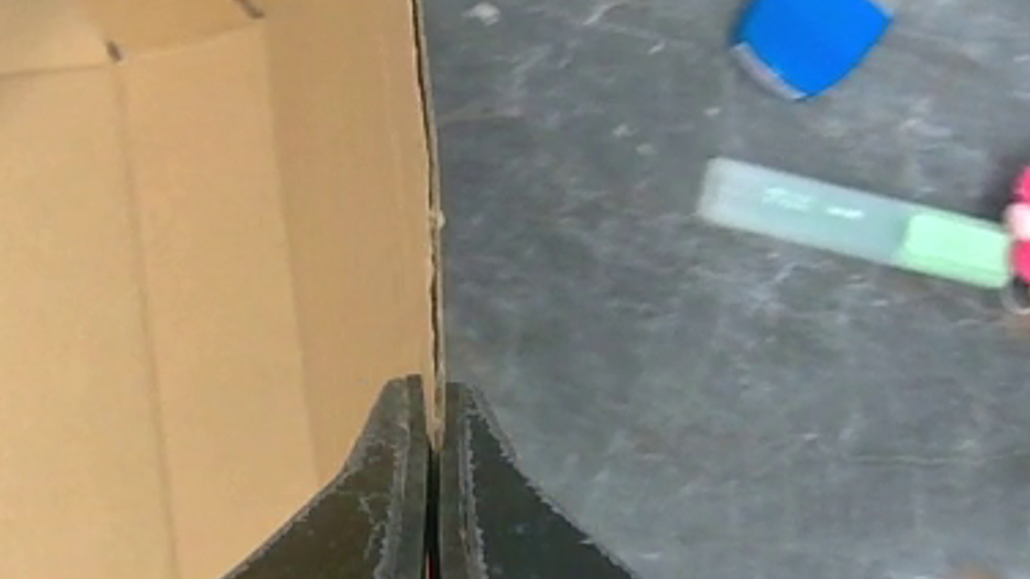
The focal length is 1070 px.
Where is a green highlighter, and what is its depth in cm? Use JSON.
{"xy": [744, 198], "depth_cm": 37.5}
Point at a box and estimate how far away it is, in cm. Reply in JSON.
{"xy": [9, 211], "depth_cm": 35.9}
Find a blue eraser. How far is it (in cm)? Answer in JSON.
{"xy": [812, 23], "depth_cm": 37.0}
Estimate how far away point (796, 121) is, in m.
0.39
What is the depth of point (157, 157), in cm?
36.5
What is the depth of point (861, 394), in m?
0.39
